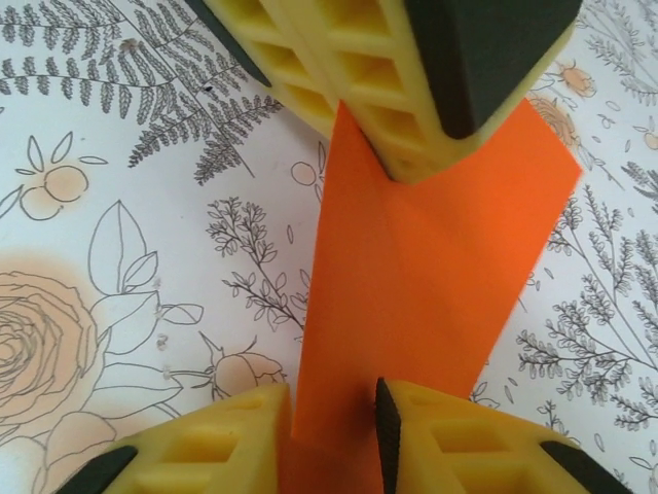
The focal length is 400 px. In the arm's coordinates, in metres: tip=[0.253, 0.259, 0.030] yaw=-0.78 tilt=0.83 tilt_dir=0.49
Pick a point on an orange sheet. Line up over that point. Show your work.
Orange sheet: pixel (424, 265)
Spot straight below the gripper: (337, 399)
Error right in the image ≈ 0.027 m
Error up in the image ≈ 0.035 m
Image right, in the arm's axes = (cos(yaw), sin(yaw)) = (cos(-0.78), sin(-0.78)) = (0.711, -0.703)
Image up, in the arm's axes = (-sin(yaw), cos(yaw)) = (0.703, 0.711)
Move = error right × image right + error up × image up = 0.027 × (0.711, -0.703) + 0.035 × (0.703, 0.711) = (0.044, 0.006) m
Target = tip + move = (0.253, 0.259) + (0.044, 0.006) = (0.297, 0.265) m
Length of the move = √(0.044² + 0.006²) = 0.044 m
Already lined up (within 0.02 m)? 0.044 ≥ 0.02, so no
